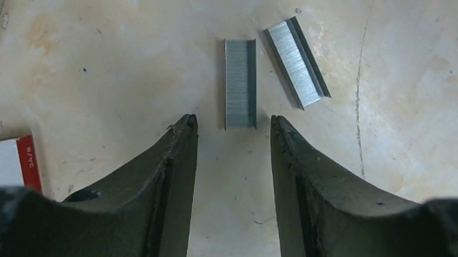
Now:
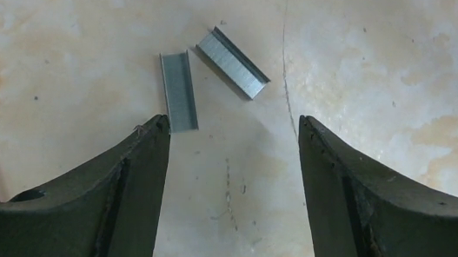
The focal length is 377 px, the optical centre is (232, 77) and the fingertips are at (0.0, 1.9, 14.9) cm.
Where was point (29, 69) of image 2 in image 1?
[81, 36]
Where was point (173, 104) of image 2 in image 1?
[231, 96]
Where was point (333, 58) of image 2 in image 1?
[416, 67]
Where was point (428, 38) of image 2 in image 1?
out of view
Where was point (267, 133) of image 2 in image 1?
[329, 141]
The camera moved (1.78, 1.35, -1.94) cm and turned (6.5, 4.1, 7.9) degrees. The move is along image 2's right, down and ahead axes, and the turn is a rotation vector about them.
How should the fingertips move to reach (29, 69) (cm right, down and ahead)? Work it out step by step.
In image 1: (81, 36)
Lens distortion: small
Without the rotation = (81, 36) rotated by (-6.5, -4.1, -7.9) degrees = (48, 102)
Shift in y = 102 − 69 = 33 px
Pixels from centre = 102 − 77 = 25 px
Depth = (focal length × move down − pixels from centre × move ahead) / shift = (377 × 1.35 − 25 × (-1.94)) / 33 = (508.95 − (-48.5)) / 33 = 557.45 / 33 = 16.9 cm
Right of the camera = (x − centre x) × depth / focal length = (29 − 232) × 16.9 / 377 = -9.1 cm
Down from the camera = (y − centre y) × depth / focal length = (69 − 77) × 16.9 / 377 = -0.4 cm
Offset = (right, down, depth) − fingertips = (-9.1, -0.4, 16.9) − (0.0, 1.9, 14.9) = (-9.1, -2.3, 2.0) cm
Between the fingers? no
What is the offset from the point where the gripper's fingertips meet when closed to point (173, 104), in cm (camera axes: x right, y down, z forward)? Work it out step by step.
In image 1: (231, 96)
Lens distortion: small
Without the rotation = (231, 96) rotated by (-6.5, -4.1, -7.9) degrees = (209, 141)
Shift in y = 141 − 104 = 37 px
Pixels from centre = 141 − 77 = 64 px
Depth = (focal length × move down − pixels from centre × move ahead) / shift = (377 × 1.35 − 64 × (-1.94)) / 37 = (508.95 − (-124.16)) / 37 = 633.11 / 37 = 17.1 cm
Right of the camera = (x − centre x) × depth / focal length = (173 − 232) × 17.1 / 377 = -2.7 cm
Down from the camera = (y − centre y) × depth / focal length = (104 − 77) × 17.1 / 377 = 1.2 cm
Offset = (right, down, depth) − fingertips = (-2.7, 1.2, 17.1) − (0.0, 1.9, 14.9) = (-2.7, -0.7, 2.2) cm
Between the fingers? no
